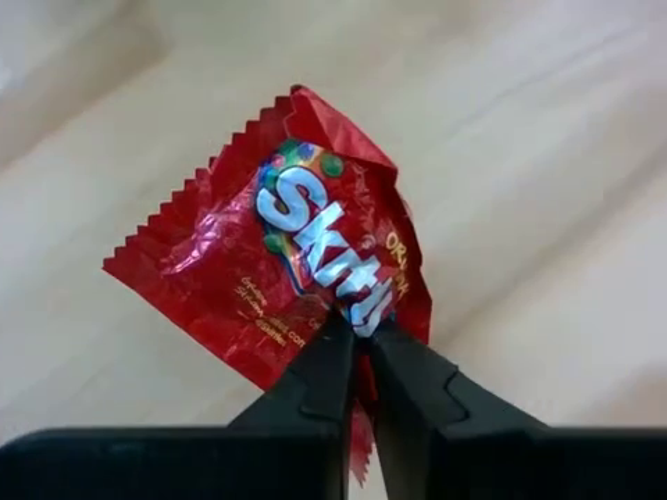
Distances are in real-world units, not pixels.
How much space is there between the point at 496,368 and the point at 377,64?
0.387 ft

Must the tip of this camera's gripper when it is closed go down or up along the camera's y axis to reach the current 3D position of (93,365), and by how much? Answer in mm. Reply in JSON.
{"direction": "down", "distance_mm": 21}

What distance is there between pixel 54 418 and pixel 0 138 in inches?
3.91

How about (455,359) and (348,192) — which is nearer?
(348,192)

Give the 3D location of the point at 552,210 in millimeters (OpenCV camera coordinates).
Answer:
(80, -14, 167)

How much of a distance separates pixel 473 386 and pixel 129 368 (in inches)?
5.06

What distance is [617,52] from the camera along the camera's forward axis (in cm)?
16.8

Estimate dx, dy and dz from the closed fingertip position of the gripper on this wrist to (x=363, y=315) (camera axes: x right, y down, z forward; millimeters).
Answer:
(0, -7, -17)

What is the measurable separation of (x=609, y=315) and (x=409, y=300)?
0.110m

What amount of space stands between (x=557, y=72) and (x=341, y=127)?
109mm

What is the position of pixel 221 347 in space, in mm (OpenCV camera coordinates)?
(-27, 24, 107)

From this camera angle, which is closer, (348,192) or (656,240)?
(348,192)

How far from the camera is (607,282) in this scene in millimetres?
169

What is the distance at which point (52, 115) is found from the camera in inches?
5.96

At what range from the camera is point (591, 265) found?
16.8 centimetres

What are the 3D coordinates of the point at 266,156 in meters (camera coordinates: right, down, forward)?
(-0.016, -0.022, 0.105)

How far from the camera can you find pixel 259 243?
102 millimetres

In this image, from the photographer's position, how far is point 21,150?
151mm

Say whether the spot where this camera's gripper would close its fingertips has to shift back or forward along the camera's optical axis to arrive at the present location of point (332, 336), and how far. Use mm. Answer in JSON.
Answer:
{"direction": "back", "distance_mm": 20}

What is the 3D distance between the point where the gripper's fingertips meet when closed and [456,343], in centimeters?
6.8

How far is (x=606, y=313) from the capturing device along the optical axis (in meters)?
0.169

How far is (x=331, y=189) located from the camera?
9.9cm

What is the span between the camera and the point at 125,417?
15.5 cm
